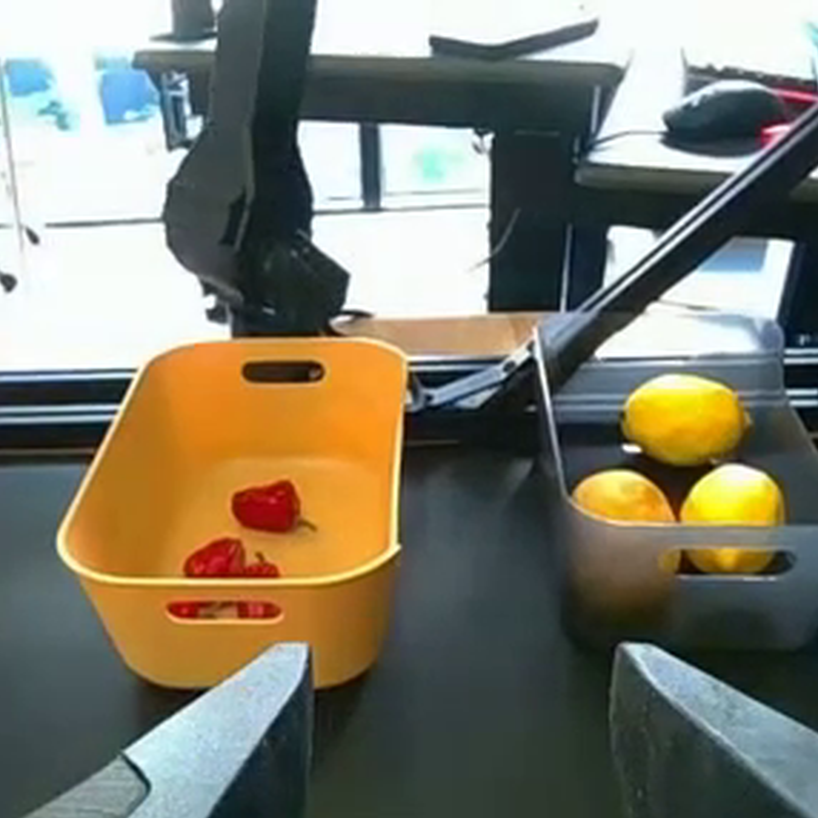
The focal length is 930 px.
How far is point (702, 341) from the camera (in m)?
0.54
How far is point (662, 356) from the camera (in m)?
0.55
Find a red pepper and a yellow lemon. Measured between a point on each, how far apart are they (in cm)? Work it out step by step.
Red pepper: at (267, 504), depth ≈ 49.1 cm
Yellow lemon: at (685, 416), depth ≈ 50.2 cm
Gap in the image plane ≈ 23.0 cm
Depth gap = 50.2 - 49.1 = 1.1 cm
Distance = √(gap in the image plane² + depth gap²) = √(23.0² + 1.1²) = 23.0 cm
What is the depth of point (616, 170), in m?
0.77
